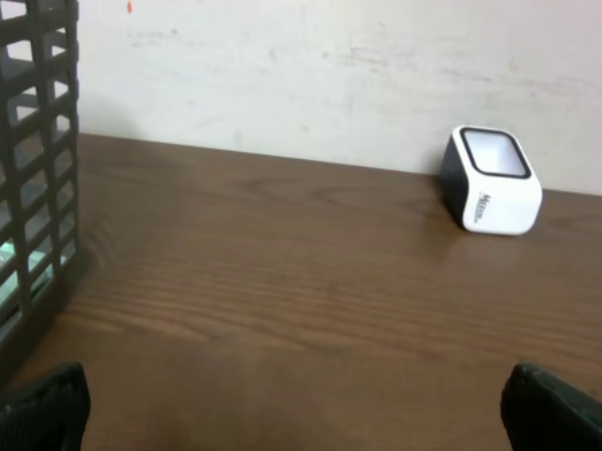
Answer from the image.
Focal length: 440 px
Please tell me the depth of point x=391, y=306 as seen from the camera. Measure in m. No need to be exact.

The z-distance from the camera to point x=391, y=306 is 0.38 m.

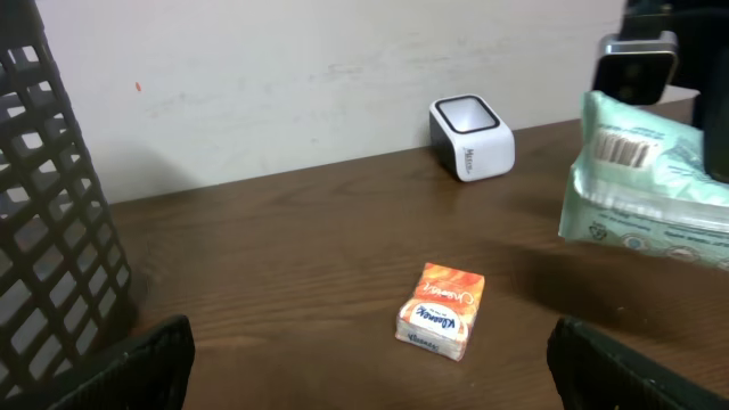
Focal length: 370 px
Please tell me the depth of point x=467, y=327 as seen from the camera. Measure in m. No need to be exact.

The z-distance from the camera to point x=467, y=327 is 0.28 m.

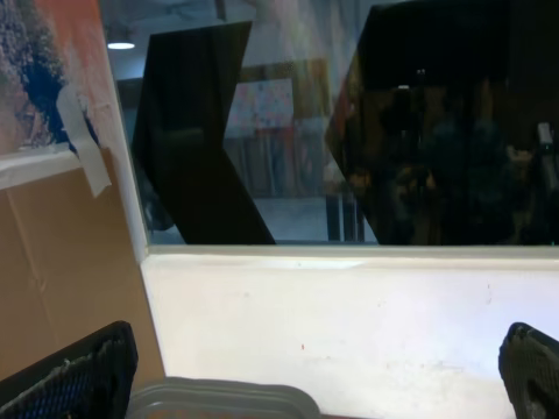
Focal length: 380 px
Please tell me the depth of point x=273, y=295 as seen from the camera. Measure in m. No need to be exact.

The z-distance from the camera to point x=273, y=295 is 0.78 m.

